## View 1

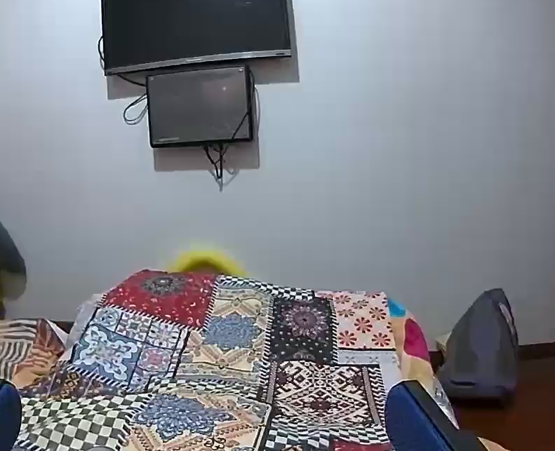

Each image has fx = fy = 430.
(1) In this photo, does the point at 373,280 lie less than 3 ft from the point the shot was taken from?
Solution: no
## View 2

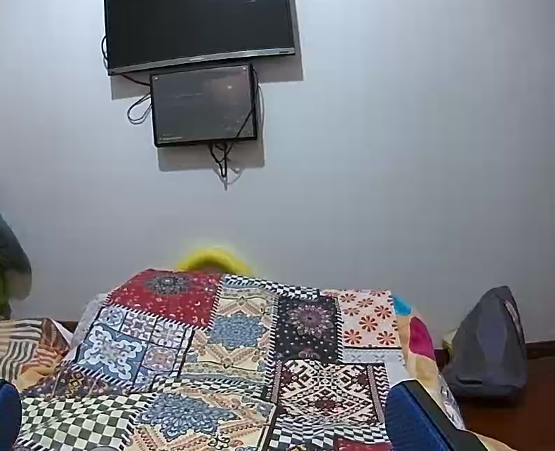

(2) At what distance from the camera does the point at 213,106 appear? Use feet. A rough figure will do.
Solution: Roughly 5 ft.
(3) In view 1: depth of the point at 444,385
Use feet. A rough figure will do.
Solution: Looks like 5 ft.
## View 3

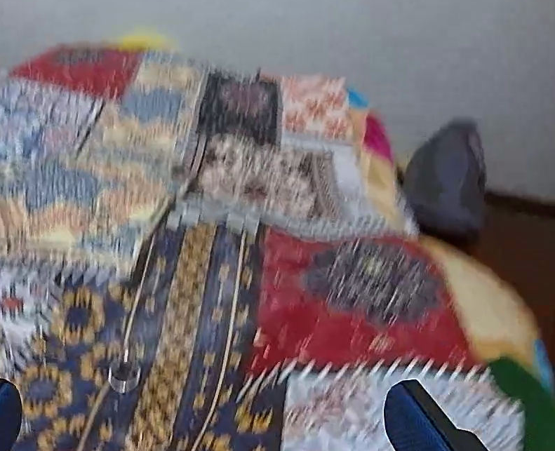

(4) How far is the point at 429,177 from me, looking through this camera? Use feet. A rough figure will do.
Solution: Estimated at 5 ft.
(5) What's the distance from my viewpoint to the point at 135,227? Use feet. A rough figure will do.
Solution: Around 1 ft.
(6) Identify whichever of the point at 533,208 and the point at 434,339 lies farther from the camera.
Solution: the point at 533,208
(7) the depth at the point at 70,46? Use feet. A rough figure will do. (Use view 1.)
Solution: Around 5 ft.
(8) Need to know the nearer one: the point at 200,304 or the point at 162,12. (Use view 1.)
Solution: The point at 200,304.
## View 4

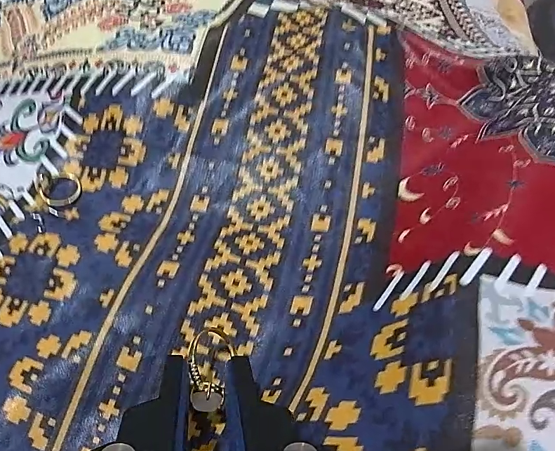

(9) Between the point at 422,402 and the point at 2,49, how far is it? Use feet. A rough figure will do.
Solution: Estimated: 1 ft.
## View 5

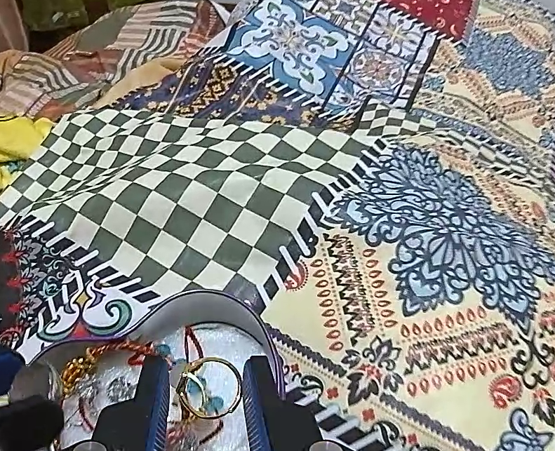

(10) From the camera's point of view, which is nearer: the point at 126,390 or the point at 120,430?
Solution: The point at 120,430 is in front.
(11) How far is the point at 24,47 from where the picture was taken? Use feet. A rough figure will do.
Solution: Looks like 5 ft.
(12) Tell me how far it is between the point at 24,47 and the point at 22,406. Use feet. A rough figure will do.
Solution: Around 6 ft.
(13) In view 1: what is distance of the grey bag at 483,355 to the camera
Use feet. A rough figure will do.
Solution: Roughly 5 ft.
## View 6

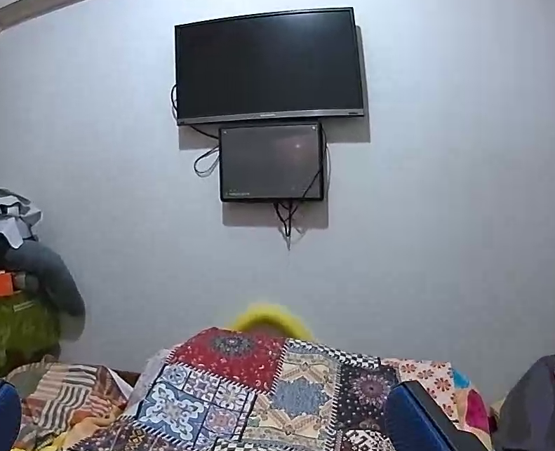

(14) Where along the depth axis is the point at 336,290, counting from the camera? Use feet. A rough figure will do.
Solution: It's roughly 5 ft from the lens.
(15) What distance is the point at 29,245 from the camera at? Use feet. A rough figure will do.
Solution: Roughly 5 ft from the viewpoint.
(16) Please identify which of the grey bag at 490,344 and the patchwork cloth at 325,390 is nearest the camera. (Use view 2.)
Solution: Pretty sure it's the patchwork cloth.
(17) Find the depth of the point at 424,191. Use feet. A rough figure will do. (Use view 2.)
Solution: Maybe 5 ft.
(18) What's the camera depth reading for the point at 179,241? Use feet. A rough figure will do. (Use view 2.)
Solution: 6 ft.
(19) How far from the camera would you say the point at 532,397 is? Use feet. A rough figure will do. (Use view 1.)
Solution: 5 ft.
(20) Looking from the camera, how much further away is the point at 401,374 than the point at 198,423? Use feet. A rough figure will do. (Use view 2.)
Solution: The point at 401,374 is 1 ft farther back.
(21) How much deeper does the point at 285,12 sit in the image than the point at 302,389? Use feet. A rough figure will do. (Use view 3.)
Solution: It's 4 ft farther away.
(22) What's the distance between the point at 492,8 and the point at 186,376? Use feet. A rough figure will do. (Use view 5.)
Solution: My estimate is 2 ft.
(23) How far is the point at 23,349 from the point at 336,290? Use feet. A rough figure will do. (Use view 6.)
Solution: approx 4 ft
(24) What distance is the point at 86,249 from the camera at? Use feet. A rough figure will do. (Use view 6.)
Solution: Maybe 6 ft.
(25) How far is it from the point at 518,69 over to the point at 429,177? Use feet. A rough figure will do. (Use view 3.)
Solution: Close to 2 ft.
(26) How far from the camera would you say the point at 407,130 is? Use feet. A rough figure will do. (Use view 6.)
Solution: The point at 407,130 sits about 5 ft away.
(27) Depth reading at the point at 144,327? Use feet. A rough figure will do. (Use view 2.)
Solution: I'd say 3 ft.
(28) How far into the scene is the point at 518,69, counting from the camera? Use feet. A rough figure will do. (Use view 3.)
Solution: The point at 518,69 sits about 5 ft away.
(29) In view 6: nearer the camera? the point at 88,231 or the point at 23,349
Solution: The point at 23,349 is nearer the lens.
